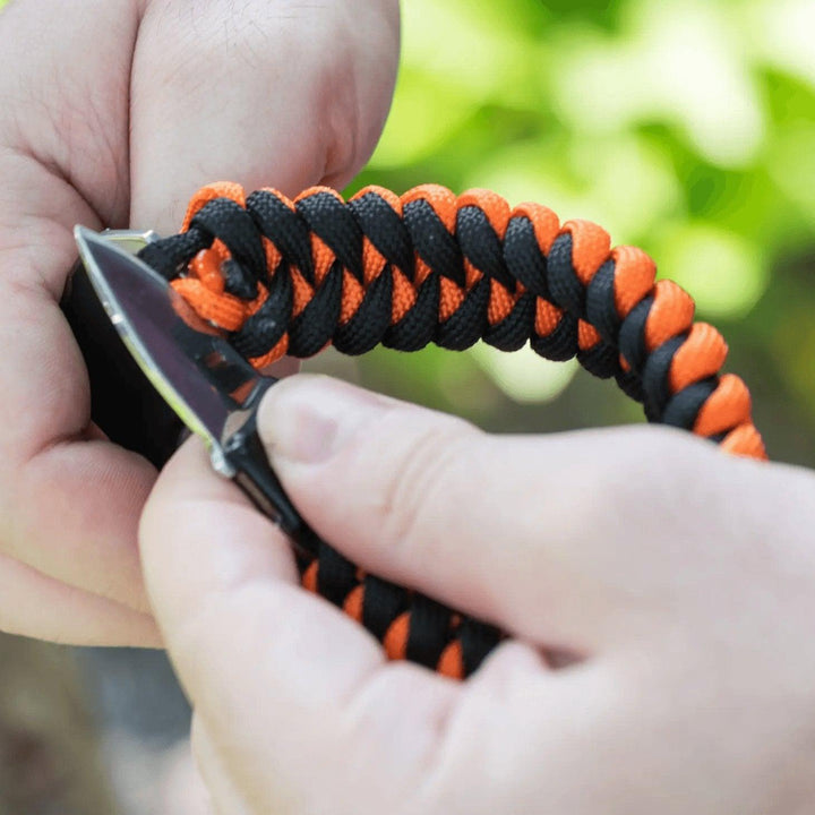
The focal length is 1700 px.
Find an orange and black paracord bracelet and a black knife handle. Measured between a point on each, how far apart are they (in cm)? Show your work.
Orange and black paracord bracelet: at (444, 306), depth ≈ 25.2 cm
Black knife handle: at (266, 486), depth ≈ 21.9 cm
Offset across the image ≈ 3.5 cm
Depth offset = 25.2 − 21.9 = 3.3 cm
Straight-line distance = √(offset across the image² + depth offset²) = √(3.5² + 3.3²) = 4.8 cm
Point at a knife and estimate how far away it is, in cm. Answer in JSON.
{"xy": [191, 374], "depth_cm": 22.4}
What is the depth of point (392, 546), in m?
0.21
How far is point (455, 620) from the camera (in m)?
0.21
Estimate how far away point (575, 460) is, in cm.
20.3
